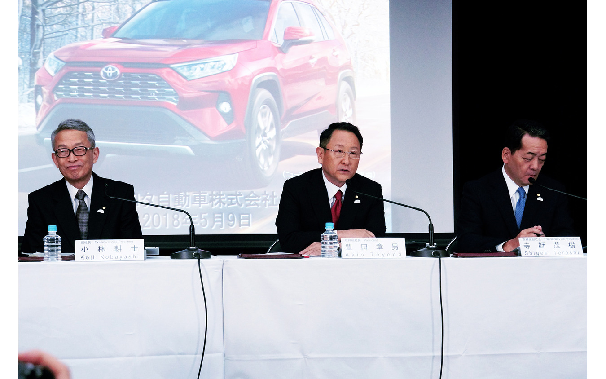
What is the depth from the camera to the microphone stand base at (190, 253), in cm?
764.2
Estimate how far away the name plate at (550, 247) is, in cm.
768.8
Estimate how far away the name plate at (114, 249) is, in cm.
757.3
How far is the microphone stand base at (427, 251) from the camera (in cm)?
767.4
